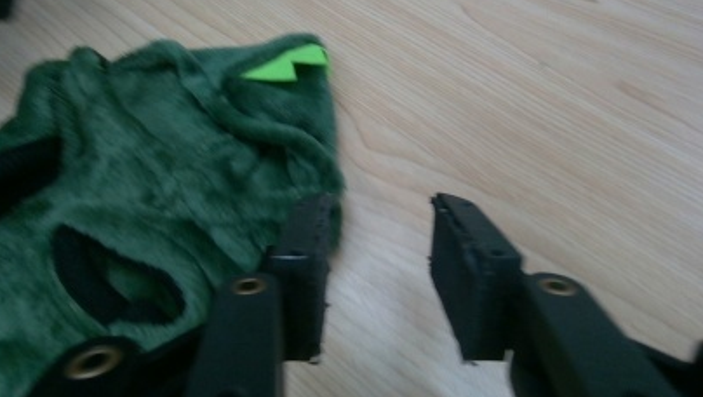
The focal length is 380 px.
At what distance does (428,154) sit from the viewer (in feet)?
0.555

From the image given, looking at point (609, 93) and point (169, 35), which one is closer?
point (609, 93)

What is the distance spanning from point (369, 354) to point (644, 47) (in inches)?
8.15

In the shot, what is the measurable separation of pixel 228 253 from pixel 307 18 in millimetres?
147

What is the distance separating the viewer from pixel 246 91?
16.7 cm

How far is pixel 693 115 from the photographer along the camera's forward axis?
0.572 feet

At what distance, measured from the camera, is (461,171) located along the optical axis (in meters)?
0.164

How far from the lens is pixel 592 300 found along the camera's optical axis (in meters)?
0.065

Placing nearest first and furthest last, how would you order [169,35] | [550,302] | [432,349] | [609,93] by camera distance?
[550,302] < [432,349] < [609,93] < [169,35]

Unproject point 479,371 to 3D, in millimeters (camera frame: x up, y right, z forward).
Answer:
(-58, 43, 127)

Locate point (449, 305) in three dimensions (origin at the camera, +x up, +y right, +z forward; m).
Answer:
(-0.025, 0.023, 0.087)

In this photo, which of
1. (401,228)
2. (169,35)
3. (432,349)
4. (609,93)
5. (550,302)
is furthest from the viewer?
(169,35)

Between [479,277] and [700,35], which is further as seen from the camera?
[700,35]

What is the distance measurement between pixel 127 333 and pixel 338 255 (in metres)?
0.074

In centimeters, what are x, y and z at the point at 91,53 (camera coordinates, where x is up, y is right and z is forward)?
(6.8, -12.1, 17.5)

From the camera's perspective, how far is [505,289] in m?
0.072

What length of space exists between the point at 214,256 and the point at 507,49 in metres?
0.176

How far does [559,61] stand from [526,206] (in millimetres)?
89

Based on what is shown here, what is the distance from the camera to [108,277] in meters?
0.137

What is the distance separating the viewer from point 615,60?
19.3cm

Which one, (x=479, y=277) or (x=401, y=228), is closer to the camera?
(x=479, y=277)

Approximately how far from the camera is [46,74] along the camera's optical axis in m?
0.160

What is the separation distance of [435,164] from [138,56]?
6.17 inches
